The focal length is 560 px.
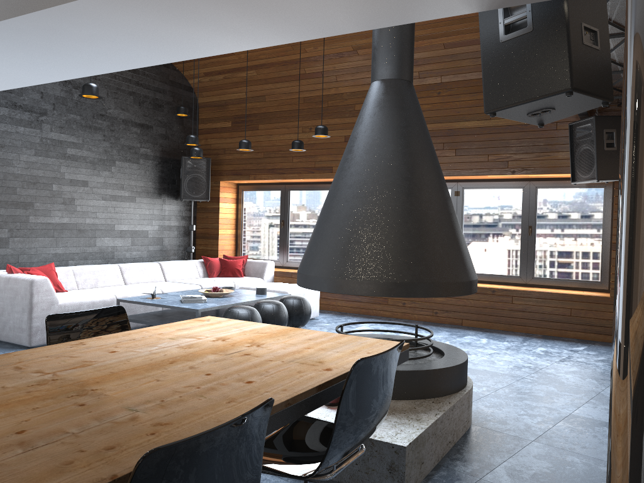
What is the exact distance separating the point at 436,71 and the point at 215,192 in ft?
13.4

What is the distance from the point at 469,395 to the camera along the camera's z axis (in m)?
3.48

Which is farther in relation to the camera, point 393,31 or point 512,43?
point 393,31

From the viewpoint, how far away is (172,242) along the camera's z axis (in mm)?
9083

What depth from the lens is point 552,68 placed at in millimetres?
2451

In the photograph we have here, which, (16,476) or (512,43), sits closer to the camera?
(16,476)

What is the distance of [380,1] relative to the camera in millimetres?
2472

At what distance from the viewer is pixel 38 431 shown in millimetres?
1353

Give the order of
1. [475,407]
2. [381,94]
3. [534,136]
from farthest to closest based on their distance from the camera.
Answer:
1. [534,136]
2. [475,407]
3. [381,94]

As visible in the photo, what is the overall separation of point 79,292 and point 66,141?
231 centimetres

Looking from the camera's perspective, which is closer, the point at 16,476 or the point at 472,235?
the point at 16,476

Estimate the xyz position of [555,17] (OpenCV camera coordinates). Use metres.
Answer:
(1.02, -0.98, 2.45)

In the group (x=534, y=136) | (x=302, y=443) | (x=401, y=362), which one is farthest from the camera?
(x=534, y=136)

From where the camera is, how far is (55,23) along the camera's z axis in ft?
9.41

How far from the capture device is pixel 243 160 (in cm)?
905

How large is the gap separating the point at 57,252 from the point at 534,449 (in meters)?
6.32

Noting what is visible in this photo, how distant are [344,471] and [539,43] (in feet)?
7.19

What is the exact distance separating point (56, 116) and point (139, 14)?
5.22 meters

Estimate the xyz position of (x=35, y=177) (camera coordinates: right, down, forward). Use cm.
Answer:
(-360, -79, 700)

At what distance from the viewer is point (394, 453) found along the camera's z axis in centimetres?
257

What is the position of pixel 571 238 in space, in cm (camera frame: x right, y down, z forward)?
(316, -2, 707)

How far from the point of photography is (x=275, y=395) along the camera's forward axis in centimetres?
170

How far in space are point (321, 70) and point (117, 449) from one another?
7.48 metres
